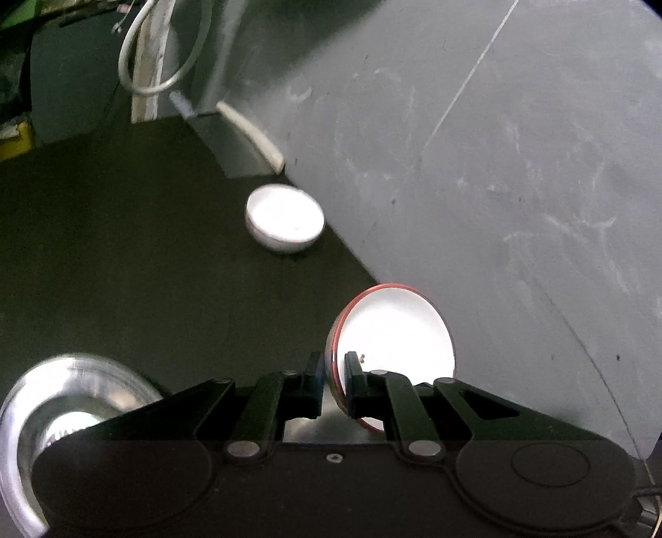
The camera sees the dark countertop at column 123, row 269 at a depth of 25.8 centimetres.
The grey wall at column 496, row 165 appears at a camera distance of 22.8 centimetres.
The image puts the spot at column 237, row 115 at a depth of 46.9 centimetres.
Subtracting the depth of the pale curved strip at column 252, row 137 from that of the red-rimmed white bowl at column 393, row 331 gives -25.8 centimetres.
